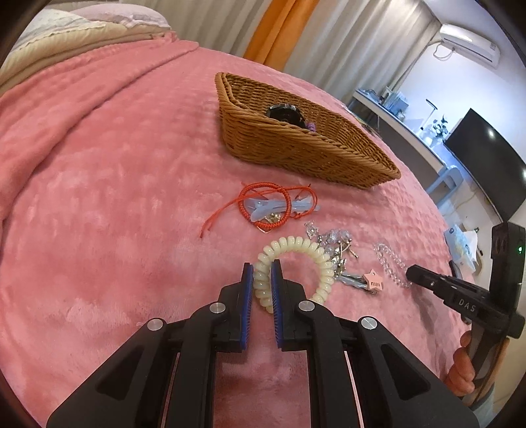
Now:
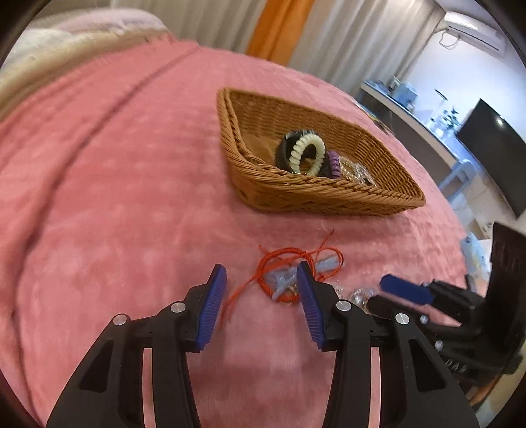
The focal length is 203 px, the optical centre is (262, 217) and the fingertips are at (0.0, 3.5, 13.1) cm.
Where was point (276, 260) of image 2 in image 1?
[255, 192]
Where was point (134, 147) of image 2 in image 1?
[140, 112]
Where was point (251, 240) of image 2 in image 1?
[235, 178]
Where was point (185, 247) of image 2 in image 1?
[178, 176]
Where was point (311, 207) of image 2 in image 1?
[290, 164]
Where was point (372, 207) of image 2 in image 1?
[348, 174]
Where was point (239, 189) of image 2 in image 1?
[228, 142]
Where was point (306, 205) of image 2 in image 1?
[285, 161]
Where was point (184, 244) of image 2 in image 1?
[178, 174]
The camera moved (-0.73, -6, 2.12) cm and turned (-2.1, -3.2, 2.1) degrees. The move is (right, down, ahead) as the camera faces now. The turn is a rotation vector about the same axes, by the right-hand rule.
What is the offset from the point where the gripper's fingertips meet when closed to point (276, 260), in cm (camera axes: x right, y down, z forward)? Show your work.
Same point in image 1: (255, 192)
Lens distortion: small
Without the rotation = (255, 192) rotated by (2.1, 3.2, -2.1) degrees = (265, 184)
Shift in y = 184 - 260 = -76 px
Pixels from centre = 184 - 217 = -33 px
Depth = (focal length * move down - pixels from centre * move ahead) / shift = (203 * (-6) - (-33) * 2.12) / (-76) = (-1218 - (-69.96)) / (-76) = -1148.04 / (-76) = 15.1 cm
Right of the camera = (x - centre x) * depth / focal length = (276 - 262) * 15.1 / 203 = 1.0 cm
Down from the camera = (y - centre y) * depth / focal length = (260 - 217) * 15.1 / 203 = 3.2 cm
Offset = (right, down, depth) - fingertips = (1.0, 3.2, 15.1) - (0.0, 3.5, 13.1) = (1.0, -0.3, 2.0) cm
Between the fingers? no
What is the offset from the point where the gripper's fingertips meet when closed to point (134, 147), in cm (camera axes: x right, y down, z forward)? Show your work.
Same point in image 1: (140, 112)
Lens distortion: too large to triangulate
Depth by eye ~ 18.0 cm
Right of the camera ~ -14.1 cm
Down from the camera ~ -7.7 cm
Offset = (right, down, depth) - fingertips = (-14.1, -7.7, 18.0) - (0.0, 3.5, 13.1) = (-14.1, -11.2, 4.9) cm
Between the fingers? no
